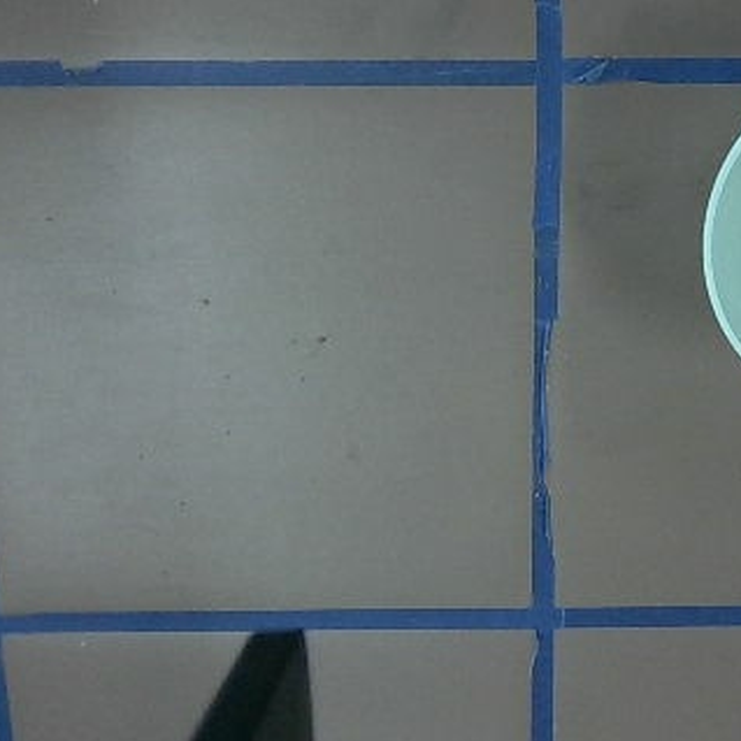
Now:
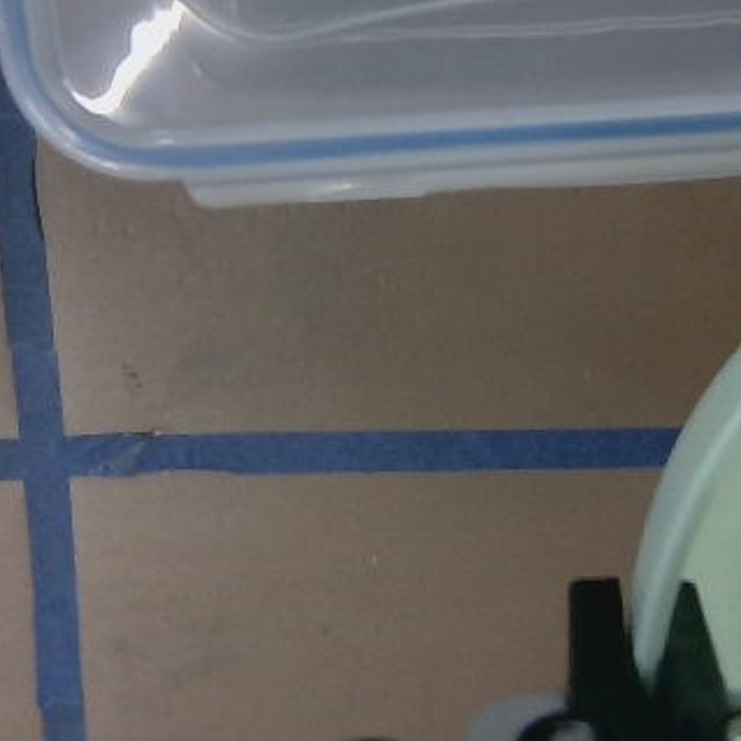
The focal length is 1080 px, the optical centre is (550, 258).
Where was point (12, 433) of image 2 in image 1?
[533, 56]
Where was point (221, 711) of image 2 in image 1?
[637, 232]
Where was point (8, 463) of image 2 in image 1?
[529, 75]
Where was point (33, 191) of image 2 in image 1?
out of view
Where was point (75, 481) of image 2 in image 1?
[565, 87]
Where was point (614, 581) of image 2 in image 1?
on the gripper
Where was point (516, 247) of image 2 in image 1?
out of view
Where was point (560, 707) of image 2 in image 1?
on the gripper
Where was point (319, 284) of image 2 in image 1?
out of view
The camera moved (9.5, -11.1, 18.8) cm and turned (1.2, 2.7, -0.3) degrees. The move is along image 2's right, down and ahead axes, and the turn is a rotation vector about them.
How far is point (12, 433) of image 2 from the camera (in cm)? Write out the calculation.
In image 1: (533, 56)
Lens distortion: small
With the camera's turn undone = (533, 56) rotated by (-1.2, -2.7, 0.3) degrees = (483, 79)
Disparity in x = 483 - 12 = 471 px
Pixels from centre = 483 - 550 = -67 px
Depth = (focal length · move right - pixels from centre · move ahead) / disparity = (1080 · 9.5 - (-67) · 18.8) / 471 = (10260 - (-1259.6)) / 471 = 11519.6 / 471 = 24.5 cm
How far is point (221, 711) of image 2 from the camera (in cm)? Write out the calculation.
In image 1: (637, 232)
Lens distortion: small
With the camera's turn undone = (637, 232) rotated by (-1.2, -2.7, 0.3) degrees = (586, 255)
Disparity in y = 255 - 711 = -456 px
Pixels from centre = 255 - 258 = -3 px
Depth = (focal length · move down - pixels from centre · move ahead) / disparity = (1080 · (-11.1) - (-3) · 18.8) / (-456) = (-11988 - (-56.4)) / (-456) = -11931.6 / (-456) = 26.2 cm
